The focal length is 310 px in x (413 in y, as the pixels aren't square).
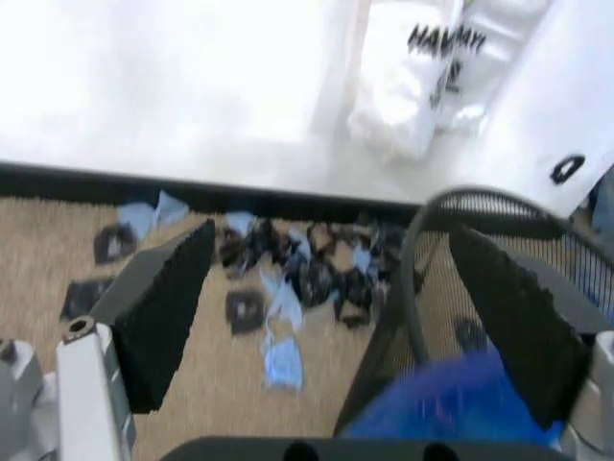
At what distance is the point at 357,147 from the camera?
0.530m

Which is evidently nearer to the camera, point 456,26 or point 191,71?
point 456,26

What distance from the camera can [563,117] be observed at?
1.826ft

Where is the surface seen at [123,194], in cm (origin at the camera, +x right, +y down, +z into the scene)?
(-30.2, -4.8, 51.0)

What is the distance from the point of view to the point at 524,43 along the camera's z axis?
443 mm

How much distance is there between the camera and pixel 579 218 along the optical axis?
0.724 metres

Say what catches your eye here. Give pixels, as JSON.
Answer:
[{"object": "black mesh trash bin", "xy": [441, 298]}]

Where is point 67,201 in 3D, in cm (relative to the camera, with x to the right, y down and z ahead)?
(-39.0, -3.9, 50.2)

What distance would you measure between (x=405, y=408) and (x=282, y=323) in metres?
0.348

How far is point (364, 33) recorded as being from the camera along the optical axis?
39.8cm

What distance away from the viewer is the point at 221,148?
49.5 centimetres

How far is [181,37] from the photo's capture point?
39.7 cm

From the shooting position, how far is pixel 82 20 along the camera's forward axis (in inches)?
14.59

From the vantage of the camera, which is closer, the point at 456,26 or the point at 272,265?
the point at 456,26

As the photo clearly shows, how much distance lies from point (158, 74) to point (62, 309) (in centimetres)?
26.9

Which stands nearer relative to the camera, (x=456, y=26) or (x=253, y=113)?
(x=456, y=26)

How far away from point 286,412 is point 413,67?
0.357 meters

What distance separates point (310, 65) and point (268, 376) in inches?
13.02
